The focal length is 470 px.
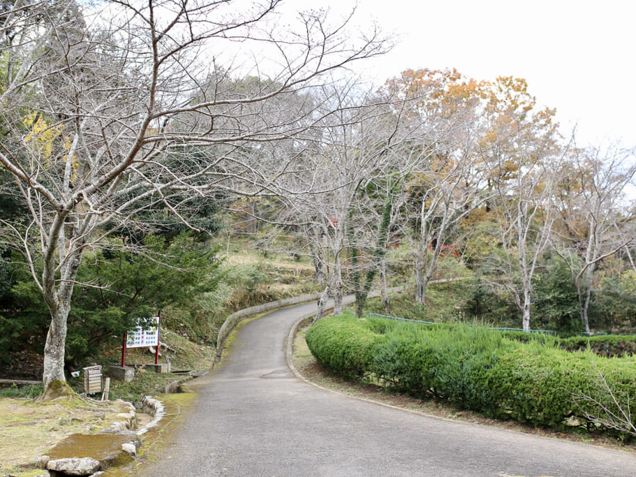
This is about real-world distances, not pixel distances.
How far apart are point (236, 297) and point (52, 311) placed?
654 inches

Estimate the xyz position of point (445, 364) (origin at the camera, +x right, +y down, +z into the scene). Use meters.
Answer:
(2.20, 2.17, 8.07)

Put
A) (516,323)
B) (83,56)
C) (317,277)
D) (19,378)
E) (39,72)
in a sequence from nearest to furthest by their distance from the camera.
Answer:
1. (83,56)
2. (39,72)
3. (19,378)
4. (516,323)
5. (317,277)

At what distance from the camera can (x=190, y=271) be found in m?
11.2

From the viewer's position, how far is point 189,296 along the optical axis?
477 inches

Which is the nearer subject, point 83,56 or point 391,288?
point 83,56

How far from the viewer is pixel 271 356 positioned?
17.1 metres

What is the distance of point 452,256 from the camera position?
30104 millimetres

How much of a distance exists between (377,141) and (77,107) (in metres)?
8.66

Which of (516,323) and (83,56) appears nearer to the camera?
(83,56)

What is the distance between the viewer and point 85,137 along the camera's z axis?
942cm

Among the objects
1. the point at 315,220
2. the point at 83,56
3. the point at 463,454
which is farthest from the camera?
the point at 315,220

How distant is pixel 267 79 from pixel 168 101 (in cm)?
189

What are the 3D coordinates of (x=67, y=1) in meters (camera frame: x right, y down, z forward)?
(-3.93, -3.71, 7.38)

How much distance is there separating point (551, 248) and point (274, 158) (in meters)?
20.3

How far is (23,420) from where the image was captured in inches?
260

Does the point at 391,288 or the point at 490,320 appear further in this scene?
the point at 391,288

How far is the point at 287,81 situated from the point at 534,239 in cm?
2726

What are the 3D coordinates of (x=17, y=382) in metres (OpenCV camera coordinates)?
(-6.13, 2.94, 9.63)

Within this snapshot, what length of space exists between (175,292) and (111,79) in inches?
206

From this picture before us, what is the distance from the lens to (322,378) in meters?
12.5

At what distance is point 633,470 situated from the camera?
478 centimetres

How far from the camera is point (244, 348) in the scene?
1848cm
